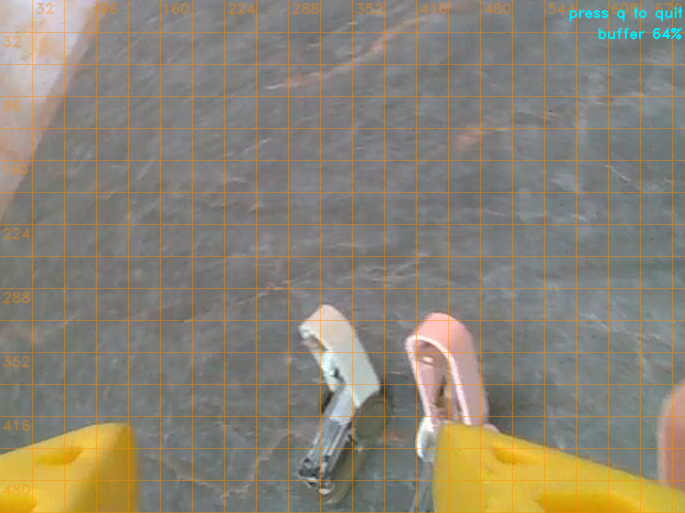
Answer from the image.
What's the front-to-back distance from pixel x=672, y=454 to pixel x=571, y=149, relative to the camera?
I'd say 100 mm.
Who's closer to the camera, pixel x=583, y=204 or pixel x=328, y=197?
Pixel x=583, y=204, I think.
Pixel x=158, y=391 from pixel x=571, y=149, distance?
Somewhere around 305 mm.
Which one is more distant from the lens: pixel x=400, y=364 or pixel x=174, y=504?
pixel x=174, y=504
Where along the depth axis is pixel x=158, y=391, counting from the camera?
Somewhere near 432 mm.
